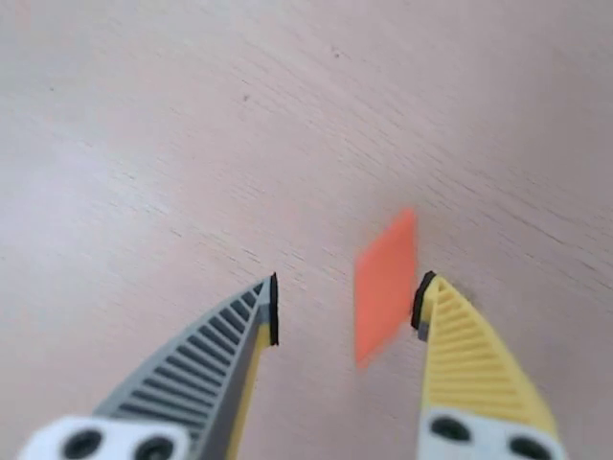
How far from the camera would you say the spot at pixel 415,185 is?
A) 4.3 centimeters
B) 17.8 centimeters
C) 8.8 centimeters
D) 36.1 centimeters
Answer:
B
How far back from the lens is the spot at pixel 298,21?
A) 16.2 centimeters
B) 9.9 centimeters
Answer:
A
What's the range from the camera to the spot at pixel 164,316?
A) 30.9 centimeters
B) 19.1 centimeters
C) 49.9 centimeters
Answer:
B
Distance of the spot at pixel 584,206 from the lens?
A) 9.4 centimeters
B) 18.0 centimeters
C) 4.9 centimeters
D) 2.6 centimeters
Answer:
B
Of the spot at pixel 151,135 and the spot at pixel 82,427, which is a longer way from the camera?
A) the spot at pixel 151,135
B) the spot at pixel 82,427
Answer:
A
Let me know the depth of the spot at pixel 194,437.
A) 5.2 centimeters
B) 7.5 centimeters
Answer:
B
